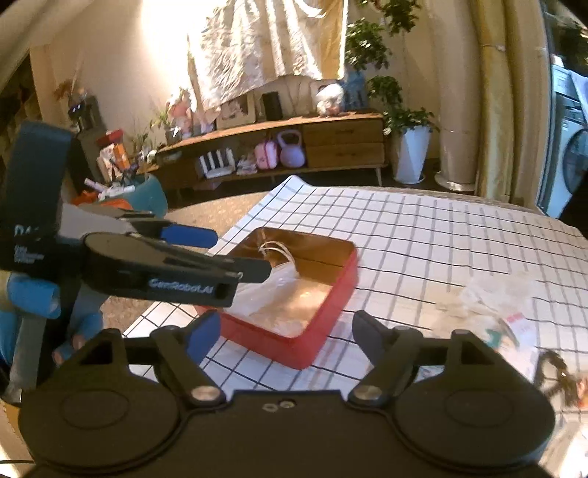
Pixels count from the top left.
Tell me the distance from the viewpoint to the red tray at (323, 331).
323 millimetres.
Along the camera's optical axis, how much farther is the surface at (243, 182) than the crumpled white cloth at (493, 294)?
1800 millimetres.
Which lies at a shorter distance from the camera: the wooden sideboard at (294, 147) or the surface at (431, 312)?
The surface at (431, 312).
how far is the white drawstring bag at (279, 291) from the crumpled white cloth at (493, 294) in real life
314 millimetres.
I'd like the distance from the camera to the white drawstring bag at (279, 291).
407 millimetres.
Compute the depth difference, the surface at (359, 83) minus the surface at (487, 292).
1292 millimetres.
Is the surface at (246, 46) nearer the camera than the surface at (483, 327) is? Reply YES or NO.
NO.
